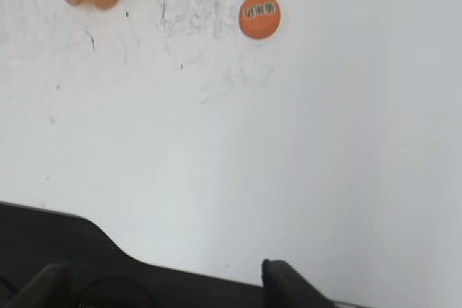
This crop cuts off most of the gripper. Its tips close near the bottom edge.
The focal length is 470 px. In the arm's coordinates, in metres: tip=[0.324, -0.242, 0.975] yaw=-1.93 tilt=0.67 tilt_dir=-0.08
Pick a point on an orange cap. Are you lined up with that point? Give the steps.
Orange cap: pixel (260, 10)
Going straight down, the gripper lands at: (223, 301)
Gap right in the picture ≈ 0.034 m
Gap up in the picture ≈ 0.200 m
Picture right, in the arm's axes = (cos(yaw), sin(yaw)) = (cos(-1.93), sin(-1.93)) = (-0.352, -0.936)
Picture up, in the arm's axes = (-sin(yaw), cos(yaw)) = (0.936, -0.352)
Move = gap right · picture right + gap up · picture up = 0.034 · (-0.352, -0.936) + 0.200 · (0.936, -0.352) = (0.175, -0.102) m
New position = tip + move = (0.324, -0.242) + (0.175, -0.102) = (0.499, -0.344) m
Length of the move = √(0.175² + (-0.102)²) = 0.203 m
Lined up (within 0.02 m)? 0.203 ≥ 0.02, so no
